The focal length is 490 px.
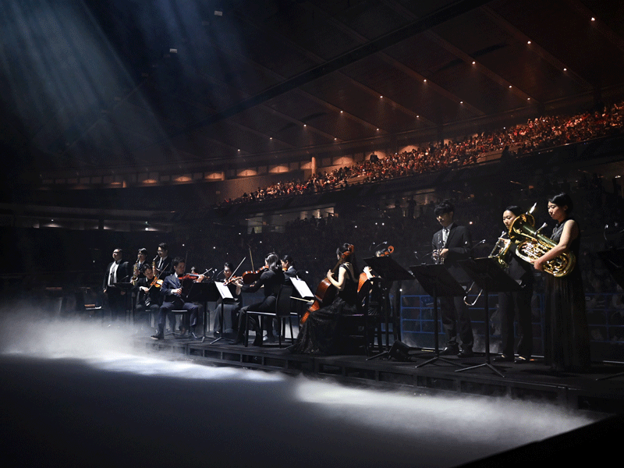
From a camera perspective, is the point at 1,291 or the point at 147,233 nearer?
the point at 1,291

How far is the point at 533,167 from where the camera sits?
10186mm

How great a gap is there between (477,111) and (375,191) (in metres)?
7.46

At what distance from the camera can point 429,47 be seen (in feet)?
48.1

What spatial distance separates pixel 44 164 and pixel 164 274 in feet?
58.2

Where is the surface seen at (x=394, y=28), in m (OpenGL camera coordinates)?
(2.26, 5.65, -13.39)

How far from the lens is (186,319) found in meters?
8.30

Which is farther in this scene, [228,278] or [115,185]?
[115,185]

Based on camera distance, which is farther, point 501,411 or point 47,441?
point 501,411

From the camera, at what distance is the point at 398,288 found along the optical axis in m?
6.10

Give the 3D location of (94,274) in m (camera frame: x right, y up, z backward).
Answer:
(-6.56, -1.21, -14.53)

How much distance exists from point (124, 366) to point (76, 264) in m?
11.6

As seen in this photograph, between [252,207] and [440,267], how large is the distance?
12464 mm

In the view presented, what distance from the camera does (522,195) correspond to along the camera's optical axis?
9.82 m

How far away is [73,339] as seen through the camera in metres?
8.34

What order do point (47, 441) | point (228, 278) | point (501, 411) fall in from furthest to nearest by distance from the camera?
point (228, 278) > point (501, 411) > point (47, 441)

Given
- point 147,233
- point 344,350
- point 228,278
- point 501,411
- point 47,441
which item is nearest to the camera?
point 47,441

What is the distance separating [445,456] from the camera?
2458 mm

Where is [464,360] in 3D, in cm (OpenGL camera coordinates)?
(141, -117, -451)

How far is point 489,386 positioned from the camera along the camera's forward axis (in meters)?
3.82

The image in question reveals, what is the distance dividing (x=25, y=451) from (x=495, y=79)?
1652cm

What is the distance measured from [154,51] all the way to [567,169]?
10.3 metres

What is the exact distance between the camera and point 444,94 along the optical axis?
17.0m
